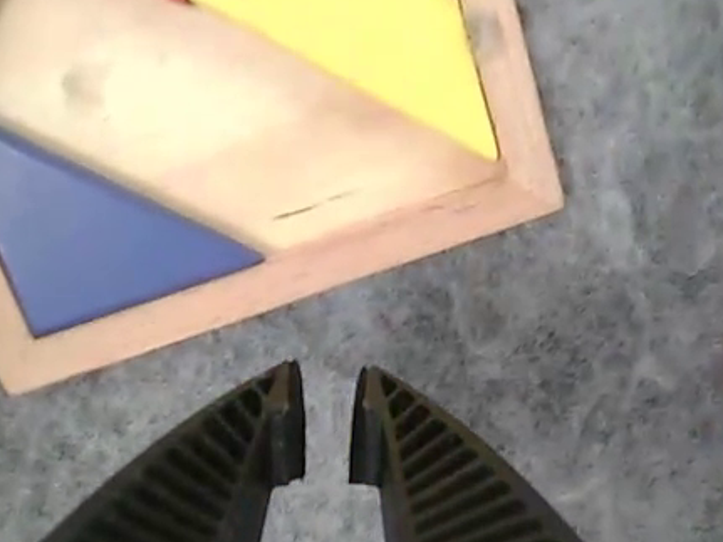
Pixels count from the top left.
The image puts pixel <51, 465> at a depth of seven inches.
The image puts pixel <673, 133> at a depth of seven inches.
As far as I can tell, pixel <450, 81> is six inches from the camera.
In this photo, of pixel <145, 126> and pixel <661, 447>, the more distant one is pixel <661, 447>.
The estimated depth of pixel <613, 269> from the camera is seven inches.
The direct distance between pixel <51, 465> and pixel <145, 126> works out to three inches.
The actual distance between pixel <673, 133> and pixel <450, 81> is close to two inches.
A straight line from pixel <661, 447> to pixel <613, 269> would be two inches long.
